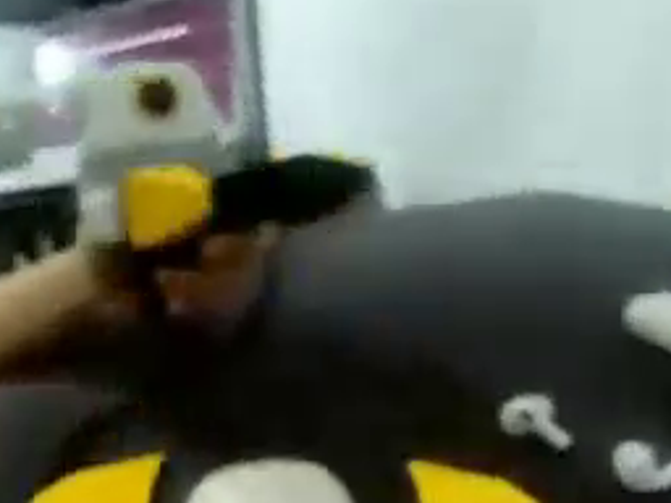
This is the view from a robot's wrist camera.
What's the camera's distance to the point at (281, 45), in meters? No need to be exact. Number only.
1.98
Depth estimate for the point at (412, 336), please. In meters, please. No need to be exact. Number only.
0.32
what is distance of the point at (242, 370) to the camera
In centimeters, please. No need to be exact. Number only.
29
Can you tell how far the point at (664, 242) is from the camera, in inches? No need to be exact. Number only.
18
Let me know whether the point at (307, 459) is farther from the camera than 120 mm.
yes
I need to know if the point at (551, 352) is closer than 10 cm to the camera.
no
